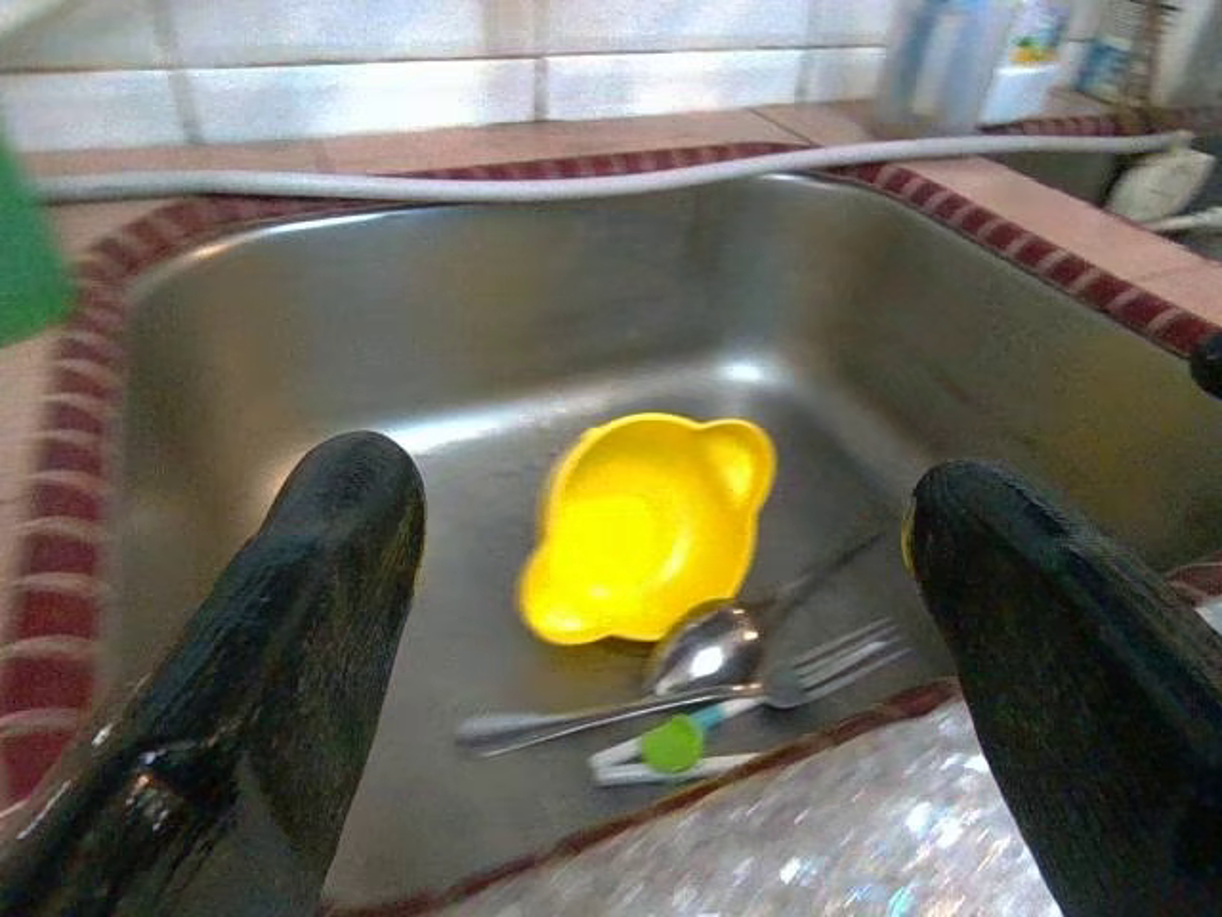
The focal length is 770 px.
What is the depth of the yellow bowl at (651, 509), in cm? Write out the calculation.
True size ≈ 10.7 cm
Opposite edges: (617, 639), (677, 415)
Size in the image = √((677 − 617)² + (639 − 415)²) = 232 px
Depth = focal length × true size ÷ size in the image = 770 × 10.7 ÷ 232 = 35.5 cm
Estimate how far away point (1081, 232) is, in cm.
38.4
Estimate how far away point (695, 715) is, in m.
0.33
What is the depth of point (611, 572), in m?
0.37
